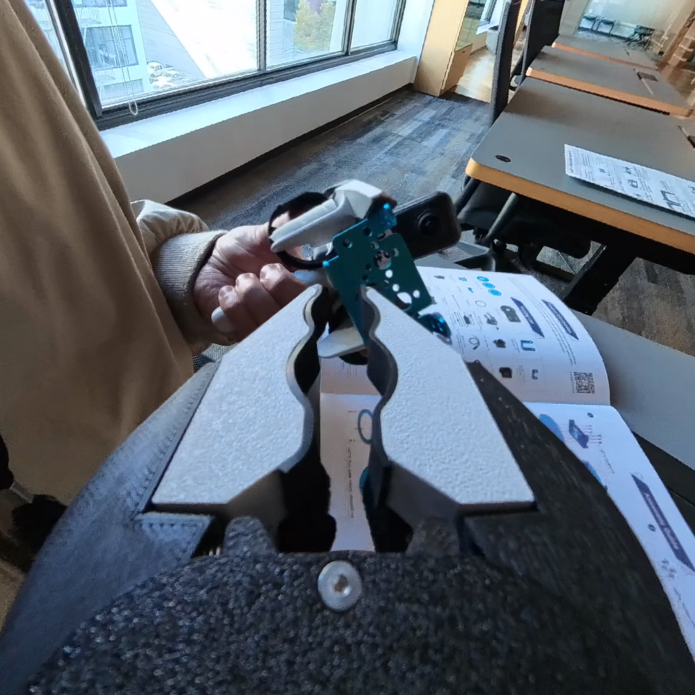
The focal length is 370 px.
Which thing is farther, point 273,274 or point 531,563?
point 273,274

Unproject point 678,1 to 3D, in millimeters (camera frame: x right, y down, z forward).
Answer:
(4405, -4640, 4723)

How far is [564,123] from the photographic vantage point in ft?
3.57

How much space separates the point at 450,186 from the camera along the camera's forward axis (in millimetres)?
2474

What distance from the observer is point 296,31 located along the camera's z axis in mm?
2491

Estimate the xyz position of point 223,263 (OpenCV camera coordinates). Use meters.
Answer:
(-0.092, -0.064, 0.272)

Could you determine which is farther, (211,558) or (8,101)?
(8,101)

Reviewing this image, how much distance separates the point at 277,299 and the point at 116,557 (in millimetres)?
187

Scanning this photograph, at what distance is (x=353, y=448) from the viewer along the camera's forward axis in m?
0.30

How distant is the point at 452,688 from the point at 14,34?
1.026ft

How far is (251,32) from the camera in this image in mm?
2114

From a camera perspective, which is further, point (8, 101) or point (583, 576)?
point (8, 101)

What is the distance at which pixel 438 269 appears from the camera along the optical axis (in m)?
0.48

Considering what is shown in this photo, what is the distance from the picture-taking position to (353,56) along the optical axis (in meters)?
3.17

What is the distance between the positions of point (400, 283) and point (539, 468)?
0.349ft

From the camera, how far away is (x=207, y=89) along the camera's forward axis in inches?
76.54

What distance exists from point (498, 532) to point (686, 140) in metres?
1.72

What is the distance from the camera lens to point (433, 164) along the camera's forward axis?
8.909 feet

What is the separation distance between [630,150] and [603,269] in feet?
1.42

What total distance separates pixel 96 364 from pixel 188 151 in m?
1.83

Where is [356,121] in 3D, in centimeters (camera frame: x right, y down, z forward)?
(7.6, -196.2, 310.2)
